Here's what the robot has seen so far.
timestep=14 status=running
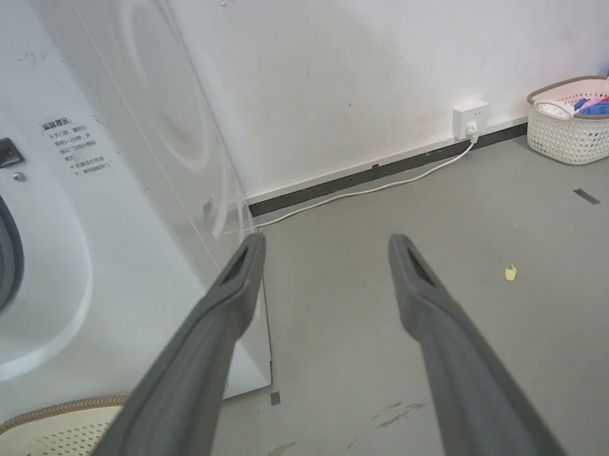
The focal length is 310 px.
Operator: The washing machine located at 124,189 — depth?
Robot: 274 mm from the camera.
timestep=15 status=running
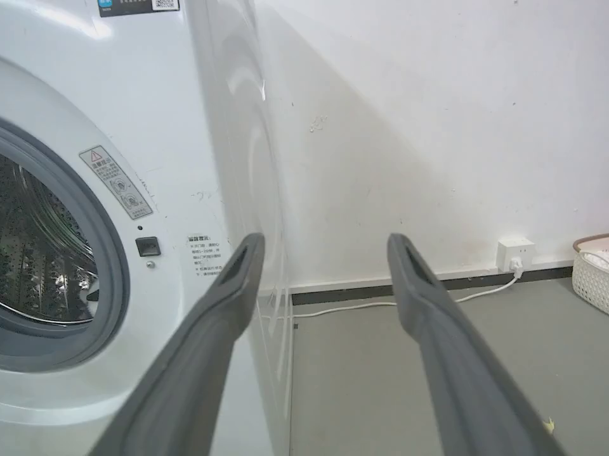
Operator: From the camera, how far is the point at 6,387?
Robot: Approximately 429 mm.
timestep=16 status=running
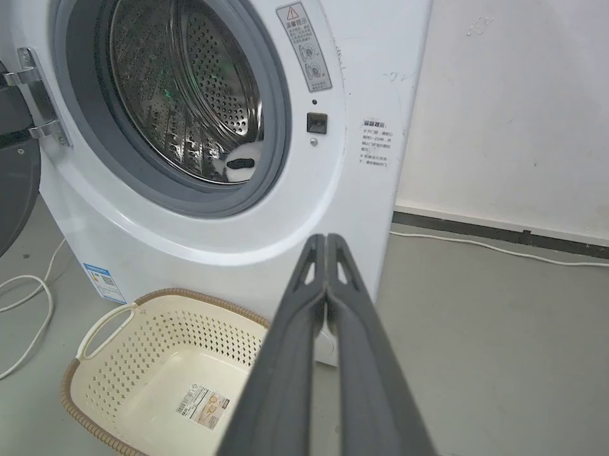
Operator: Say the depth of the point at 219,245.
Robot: Somewhere near 508 mm.
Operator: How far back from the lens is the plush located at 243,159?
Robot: Somewhere near 579 mm.
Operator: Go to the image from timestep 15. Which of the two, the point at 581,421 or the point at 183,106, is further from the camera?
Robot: The point at 581,421, by depth.
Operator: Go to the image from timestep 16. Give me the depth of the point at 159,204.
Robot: 505 mm or so.
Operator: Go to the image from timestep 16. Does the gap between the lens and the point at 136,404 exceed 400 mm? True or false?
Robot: true
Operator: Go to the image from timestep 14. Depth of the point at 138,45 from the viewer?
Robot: 366 mm, roughly.
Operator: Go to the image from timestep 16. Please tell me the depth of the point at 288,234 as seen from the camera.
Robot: Looks like 442 mm.
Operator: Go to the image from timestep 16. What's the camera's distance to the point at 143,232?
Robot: The depth is 545 mm.
